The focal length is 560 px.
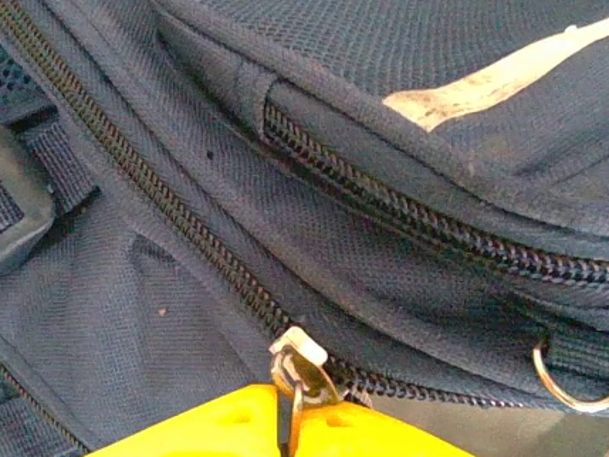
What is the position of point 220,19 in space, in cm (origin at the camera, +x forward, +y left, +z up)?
(8.9, 1.3, 3.3)

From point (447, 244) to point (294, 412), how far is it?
0.033 m

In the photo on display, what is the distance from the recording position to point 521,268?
0.075 m

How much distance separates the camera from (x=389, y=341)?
3.36 inches

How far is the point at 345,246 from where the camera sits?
3.38 inches

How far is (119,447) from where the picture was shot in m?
0.069

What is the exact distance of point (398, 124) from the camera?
0.075 meters

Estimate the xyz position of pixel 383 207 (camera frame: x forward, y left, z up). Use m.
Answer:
(0.080, -0.011, 0.003)

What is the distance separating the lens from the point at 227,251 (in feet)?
0.290

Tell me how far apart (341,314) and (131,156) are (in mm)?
43

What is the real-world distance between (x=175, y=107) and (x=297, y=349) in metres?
0.044

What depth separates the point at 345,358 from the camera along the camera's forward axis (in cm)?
8.4

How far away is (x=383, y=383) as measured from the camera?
0.279 ft

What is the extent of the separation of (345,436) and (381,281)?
24mm

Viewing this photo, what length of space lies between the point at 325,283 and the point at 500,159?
31 mm

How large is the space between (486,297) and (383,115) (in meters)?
0.031

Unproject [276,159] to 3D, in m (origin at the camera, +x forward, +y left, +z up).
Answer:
(0.088, 0.005, 0.011)

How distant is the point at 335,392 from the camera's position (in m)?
0.081
